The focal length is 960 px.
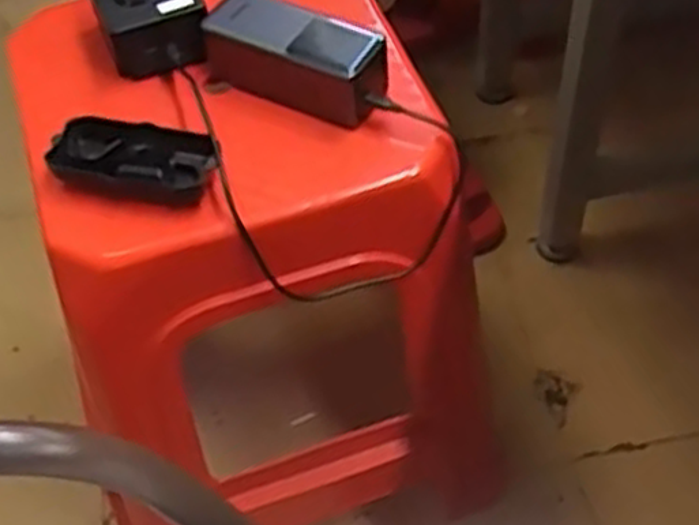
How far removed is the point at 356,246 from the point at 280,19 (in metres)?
0.173

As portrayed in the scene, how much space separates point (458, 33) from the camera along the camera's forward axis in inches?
58.44

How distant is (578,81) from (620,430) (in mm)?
387

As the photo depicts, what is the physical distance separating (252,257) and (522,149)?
77.5 centimetres

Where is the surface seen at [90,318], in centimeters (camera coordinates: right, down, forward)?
(-17.5, 3.8, 66.0)

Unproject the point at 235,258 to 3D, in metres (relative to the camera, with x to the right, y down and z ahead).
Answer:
(-0.078, -0.003, 0.664)

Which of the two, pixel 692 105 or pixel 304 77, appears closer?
pixel 304 77

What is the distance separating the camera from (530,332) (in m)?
1.160

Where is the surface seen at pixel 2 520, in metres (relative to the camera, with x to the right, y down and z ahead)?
(-0.391, 0.291, 1.099)

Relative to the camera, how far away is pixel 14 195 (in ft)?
5.234

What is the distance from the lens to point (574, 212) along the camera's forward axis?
1184mm

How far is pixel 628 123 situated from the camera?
4.105 feet

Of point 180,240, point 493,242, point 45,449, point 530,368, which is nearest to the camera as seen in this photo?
point 45,449

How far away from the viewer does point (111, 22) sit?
2.444ft

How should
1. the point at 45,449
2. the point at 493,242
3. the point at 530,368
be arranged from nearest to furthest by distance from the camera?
the point at 45,449, the point at 530,368, the point at 493,242

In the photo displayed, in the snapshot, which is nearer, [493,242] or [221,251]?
[221,251]

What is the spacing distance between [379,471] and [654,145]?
0.634m

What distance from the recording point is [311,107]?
713 mm

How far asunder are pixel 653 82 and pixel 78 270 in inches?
34.43

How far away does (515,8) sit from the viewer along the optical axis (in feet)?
4.351

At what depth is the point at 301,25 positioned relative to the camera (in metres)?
0.696

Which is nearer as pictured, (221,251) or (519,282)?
(221,251)

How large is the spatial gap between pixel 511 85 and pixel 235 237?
86.4 centimetres
